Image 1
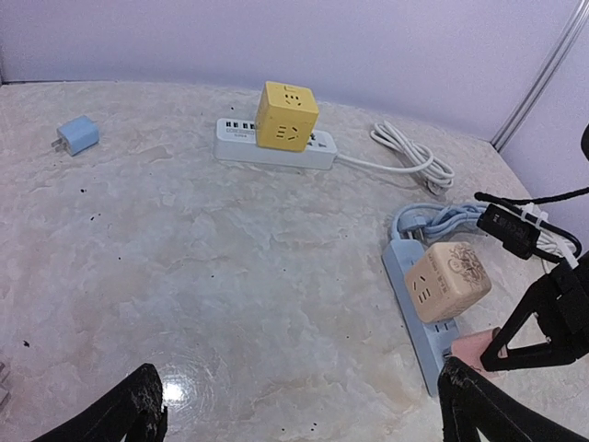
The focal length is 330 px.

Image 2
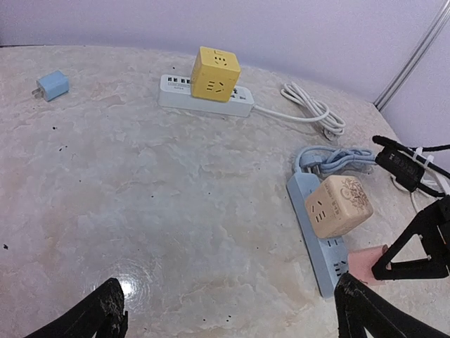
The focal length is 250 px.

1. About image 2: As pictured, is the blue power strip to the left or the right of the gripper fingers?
right
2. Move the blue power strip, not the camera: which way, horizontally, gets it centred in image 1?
left
